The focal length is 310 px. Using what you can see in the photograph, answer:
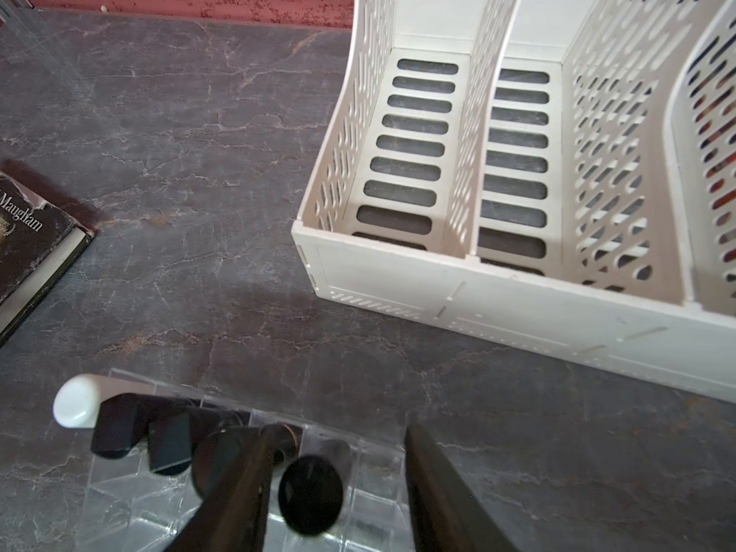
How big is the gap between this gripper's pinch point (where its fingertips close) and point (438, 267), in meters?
0.08

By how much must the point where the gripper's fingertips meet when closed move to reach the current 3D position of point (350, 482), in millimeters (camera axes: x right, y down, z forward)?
(-1, 63, 87)

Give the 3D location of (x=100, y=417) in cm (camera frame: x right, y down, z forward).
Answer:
(-9.5, 4.7, 10.1)

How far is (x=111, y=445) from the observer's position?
0.10 metres

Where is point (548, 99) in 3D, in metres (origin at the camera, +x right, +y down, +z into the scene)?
(0.155, -0.144, 0.287)

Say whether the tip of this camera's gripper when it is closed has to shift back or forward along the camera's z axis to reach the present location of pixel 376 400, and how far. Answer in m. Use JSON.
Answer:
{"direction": "forward", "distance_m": 0.104}

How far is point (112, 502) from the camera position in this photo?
0.17 meters

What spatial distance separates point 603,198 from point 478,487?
0.17 m

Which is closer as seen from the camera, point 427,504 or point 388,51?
point 427,504

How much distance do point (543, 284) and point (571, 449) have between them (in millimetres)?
117

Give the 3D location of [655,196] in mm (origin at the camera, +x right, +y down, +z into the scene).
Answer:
(132, -35, 160)

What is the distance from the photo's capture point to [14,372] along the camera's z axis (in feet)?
0.65

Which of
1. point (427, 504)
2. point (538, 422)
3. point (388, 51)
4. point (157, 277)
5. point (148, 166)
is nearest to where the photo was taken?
point (427, 504)

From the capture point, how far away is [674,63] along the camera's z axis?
0.17 m

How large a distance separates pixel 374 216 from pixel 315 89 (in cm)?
15.2

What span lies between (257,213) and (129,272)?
0.11 metres

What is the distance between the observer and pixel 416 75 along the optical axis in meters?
0.30

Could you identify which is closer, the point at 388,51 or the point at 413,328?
the point at 413,328

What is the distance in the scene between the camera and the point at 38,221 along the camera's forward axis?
0.22 m

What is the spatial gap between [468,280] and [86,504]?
25.4 cm

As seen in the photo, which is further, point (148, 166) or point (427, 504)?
point (148, 166)

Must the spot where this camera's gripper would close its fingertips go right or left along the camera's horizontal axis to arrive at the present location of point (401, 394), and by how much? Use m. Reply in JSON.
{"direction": "right", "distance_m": 0.030}

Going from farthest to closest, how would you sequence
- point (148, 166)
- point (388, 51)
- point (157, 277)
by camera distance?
point (388, 51)
point (148, 166)
point (157, 277)

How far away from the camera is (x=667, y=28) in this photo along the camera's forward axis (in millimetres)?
179

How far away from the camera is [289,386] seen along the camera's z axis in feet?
0.66

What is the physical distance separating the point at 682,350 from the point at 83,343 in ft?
1.17

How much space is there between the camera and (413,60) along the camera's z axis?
0.30 m
